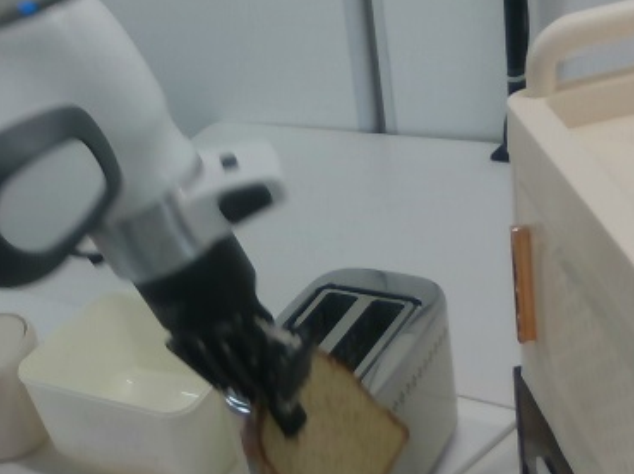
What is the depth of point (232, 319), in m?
0.682
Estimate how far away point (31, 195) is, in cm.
55.8
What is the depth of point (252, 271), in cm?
69.7
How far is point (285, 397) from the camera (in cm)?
72.2
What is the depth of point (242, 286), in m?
0.682
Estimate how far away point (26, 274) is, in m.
0.577
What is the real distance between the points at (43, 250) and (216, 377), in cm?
23.5
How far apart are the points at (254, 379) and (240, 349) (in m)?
0.026
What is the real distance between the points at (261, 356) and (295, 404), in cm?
6.3
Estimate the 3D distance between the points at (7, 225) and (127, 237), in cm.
10.1
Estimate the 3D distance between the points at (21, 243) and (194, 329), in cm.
16.1
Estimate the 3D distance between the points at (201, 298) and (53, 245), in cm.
13.2
